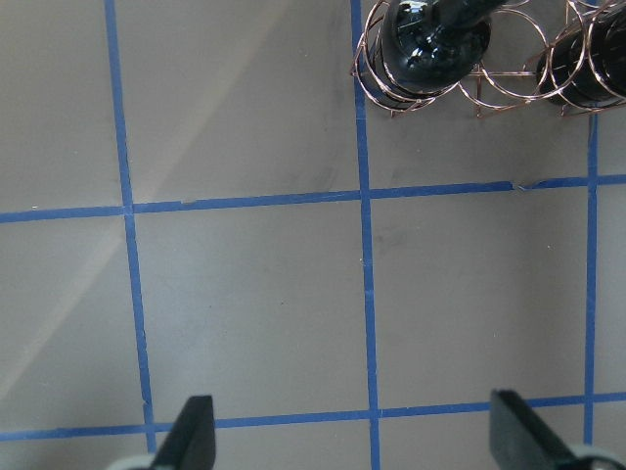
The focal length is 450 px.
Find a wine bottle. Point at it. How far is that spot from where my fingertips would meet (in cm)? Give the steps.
Where the fingertips would meet: pixel (349, 402), depth ≈ 16.0 cm
Wine bottle: pixel (433, 39), depth ≈ 28.0 cm
Ahead = object depth - fingertip depth = 28.0 - 16.0 = 12.0 cm
Right of the fingertips ≈ 6.0 cm
Down from the fingertips ≈ -17.9 cm
Total distance = √(ahead² + right² + down²) = √(12.0² + 6.0² + (-17.9)²) = 22.4 cm
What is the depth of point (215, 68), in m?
0.450
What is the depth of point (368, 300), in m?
0.480
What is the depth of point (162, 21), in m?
0.444
